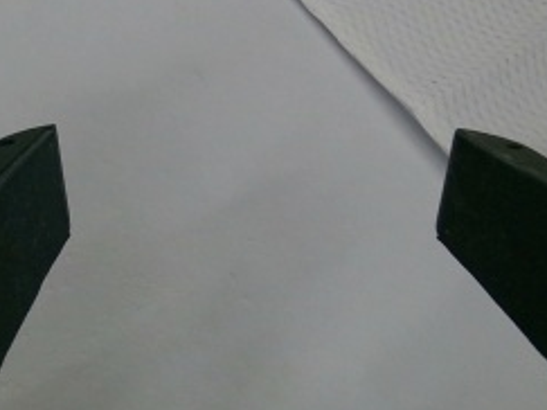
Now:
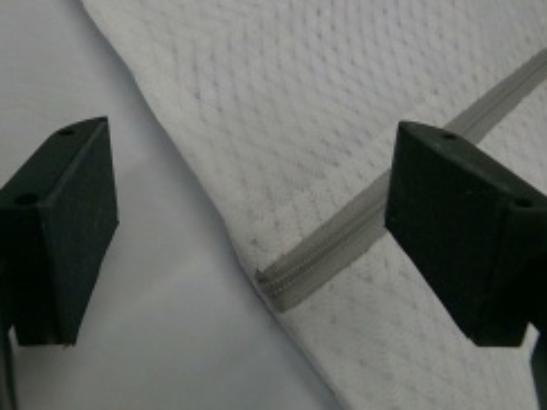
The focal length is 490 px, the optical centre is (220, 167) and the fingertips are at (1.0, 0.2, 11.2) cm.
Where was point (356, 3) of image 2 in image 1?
[543, 62]
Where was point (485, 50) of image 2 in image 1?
out of view
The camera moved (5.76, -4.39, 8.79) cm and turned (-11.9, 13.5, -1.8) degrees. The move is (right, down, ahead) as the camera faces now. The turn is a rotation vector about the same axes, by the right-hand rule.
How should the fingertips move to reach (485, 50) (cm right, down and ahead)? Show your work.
Same point in image 1: out of view, so can't triangulate
Depth by eye ≈ 19.5 cm
Right of the camera = (x - centre x) * depth / focal length = (485 - 220) * 19.5 / 490 = 10.5 cm
Down from the camera = (y - centre y) * depth / focal length = (50 - 167) * 19.5 / 490 = -4.7 cm
Offset = (right, down, depth) - fingertips = (10.5, -4.7, 19.5) - (1.0, 0.2, 11.2) = (9.5, -4.9, 8.3) cm
Is that point where the fingertips would close? no
